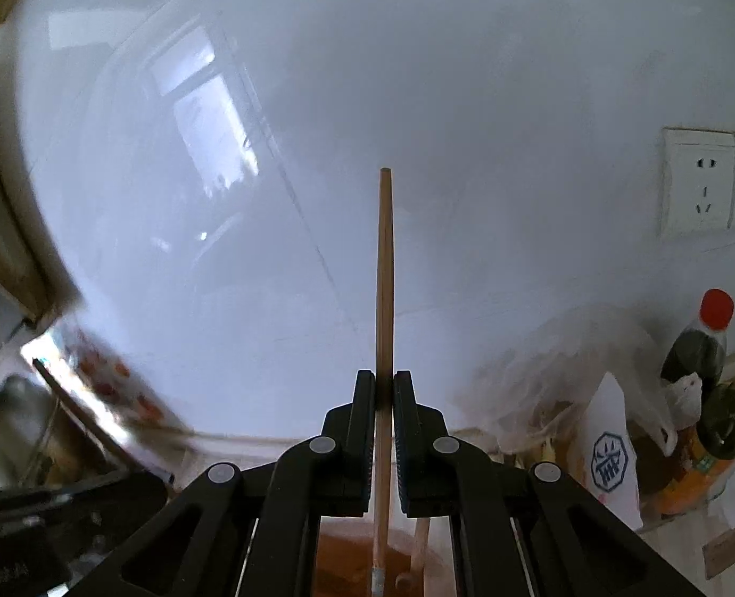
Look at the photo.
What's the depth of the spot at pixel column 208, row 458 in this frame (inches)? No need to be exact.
18

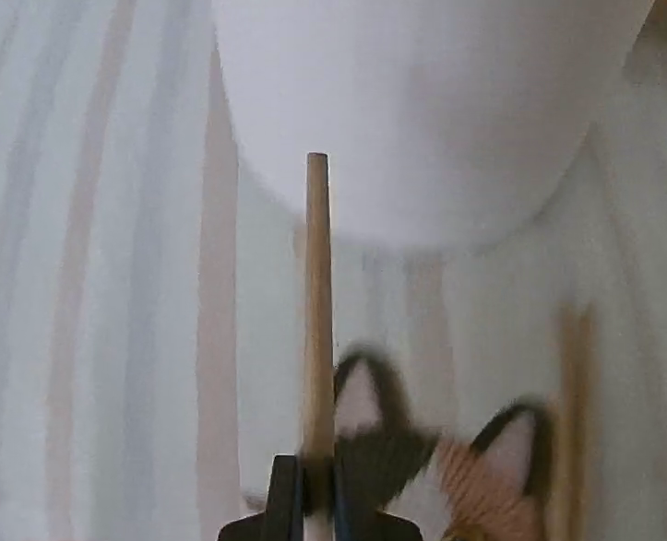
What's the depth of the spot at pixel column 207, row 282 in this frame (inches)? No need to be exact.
9

